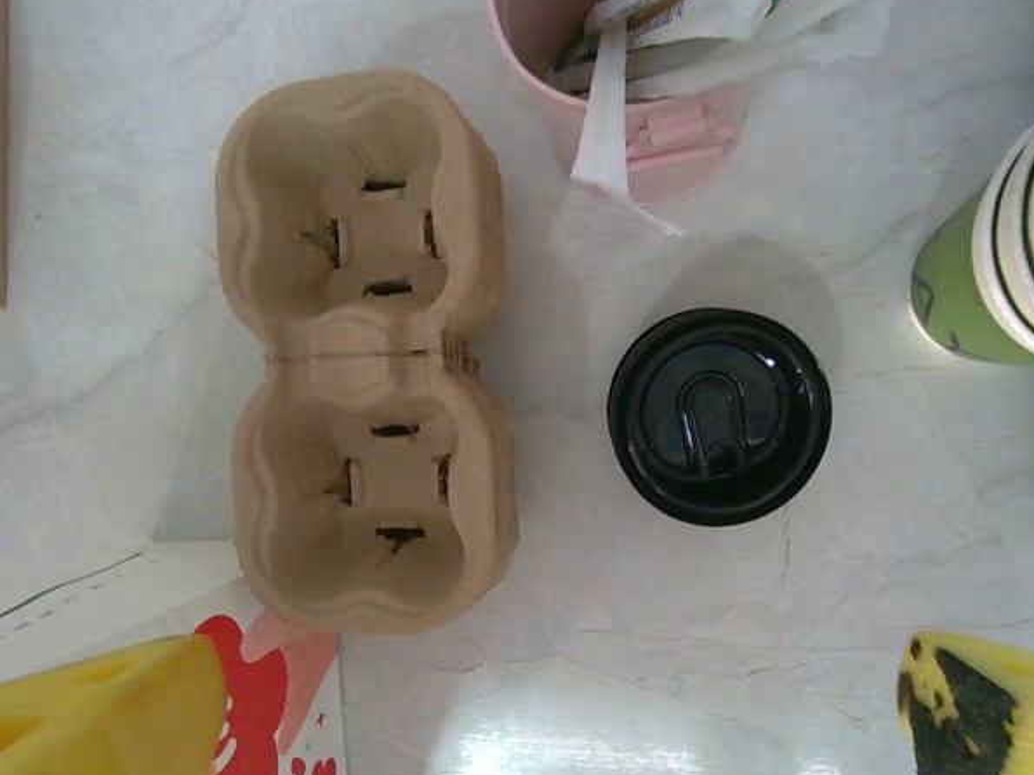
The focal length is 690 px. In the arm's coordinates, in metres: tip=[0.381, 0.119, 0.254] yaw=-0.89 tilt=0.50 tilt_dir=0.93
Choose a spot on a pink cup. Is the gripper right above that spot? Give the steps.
Pink cup: pixel (682, 139)
Going straight down, the gripper lands at: (623, 496)
Gap right in the image ≈ 0.025 m
Gap up in the image ≈ 0.130 m
Image right, in the arm's axes = (cos(yaw), sin(yaw)) = (cos(-0.89), sin(-0.89)) = (0.629, -0.777)
Image up, in the arm's axes = (-sin(yaw), cos(yaw)) = (0.777, 0.629)
Move = gap right × image right + gap up × image up = 0.025 × (0.629, -0.777) + 0.130 × (0.777, 0.629) = (0.117, 0.062) m
Target = tip + move = (0.381, 0.119) + (0.117, 0.062) = (0.498, 0.181) m
Distance to move = √(0.117² + 0.062²) = 0.132 m
Lined up (within 0.02 m)? 0.132 ≥ 0.02, so no
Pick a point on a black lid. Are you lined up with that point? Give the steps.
Black lid: pixel (720, 397)
Going straight down, the gripper lands at: (623, 496)
Gap right in the image ≈ 0.044 m
Gap up in the image ≈ 0.046 m
Image right, in the arm's axes = (cos(yaw), sin(yaw)) = (cos(-0.89), sin(-0.89)) = (0.629, -0.777)
Image up, in the arm's axes = (-sin(yaw), cos(yaw)) = (0.777, 0.629)
Move = gap right × image right + gap up × image up = 0.044 × (0.629, -0.777) + 0.046 × (0.777, 0.629) = (0.063, -0.005) m
Target = tip + move = (0.381, 0.119) + (0.063, -0.005) = (0.444, 0.114) m
Distance to move = √(0.063² + (-0.005)²) = 0.063 m
Lined up (within 0.02 m)? 0.063 ≥ 0.02, so no
